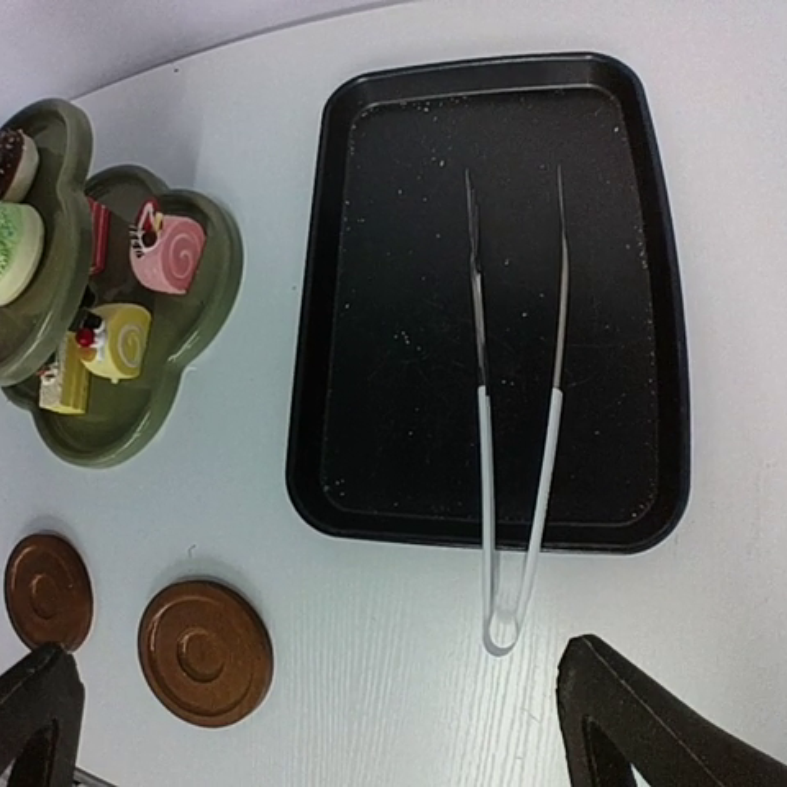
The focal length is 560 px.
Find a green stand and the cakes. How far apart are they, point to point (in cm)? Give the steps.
Green stand: pixel (223, 271), depth ≈ 41.5 cm
Cakes: pixel (168, 250), depth ≈ 40.3 cm
Offset in the image plane ≈ 4.4 cm
Depth offset = 41.5 - 40.3 = 1.2 cm
Total distance = √(offset in the image plane² + depth offset²) = √(4.4² + 1.2²) = 4.6 cm
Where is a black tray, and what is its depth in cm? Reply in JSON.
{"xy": [399, 295], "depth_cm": 37.1}
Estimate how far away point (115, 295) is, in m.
0.45
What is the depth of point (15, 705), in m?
0.07
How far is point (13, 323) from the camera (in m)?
0.32
